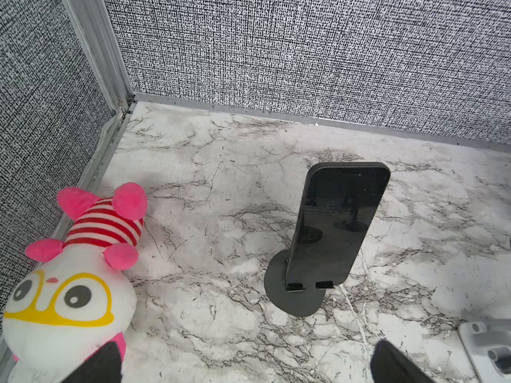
Query: If the gripper needs to reach the glossy black phone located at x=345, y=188, does it go right or left from the camera's viewpoint?
A. right
B. left
Result: A
Query: Would swinging the camera right bring the plush toy closer to the middle of the image?
A. yes
B. no
Result: B
Query: If the left and right halves of the photo were swapped, would the glossy black phone end up in the left half?
A. yes
B. no
Result: A
